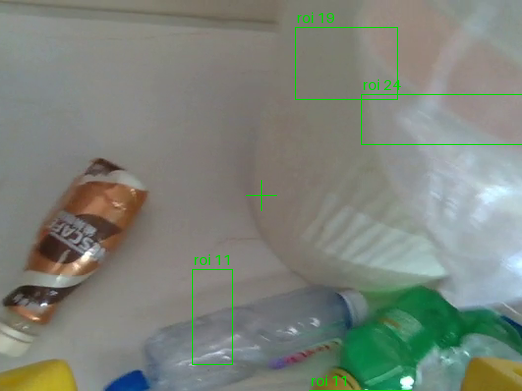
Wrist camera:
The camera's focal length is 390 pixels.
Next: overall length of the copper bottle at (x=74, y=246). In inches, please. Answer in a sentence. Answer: It's 6.8 inches long.
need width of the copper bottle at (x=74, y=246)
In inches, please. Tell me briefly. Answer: About 1.7 inches.
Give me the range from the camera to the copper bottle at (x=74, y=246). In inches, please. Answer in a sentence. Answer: The copper bottle at (x=74, y=246) sits about 11.3 inches away.
